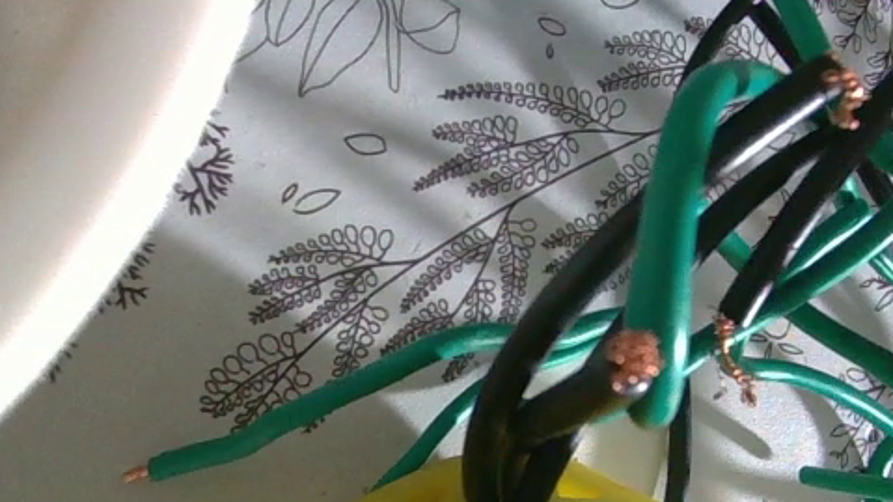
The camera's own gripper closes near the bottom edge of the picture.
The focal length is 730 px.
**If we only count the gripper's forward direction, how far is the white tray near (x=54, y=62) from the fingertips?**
1.3 centimetres.

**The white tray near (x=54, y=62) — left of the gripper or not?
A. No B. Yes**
B. Yes

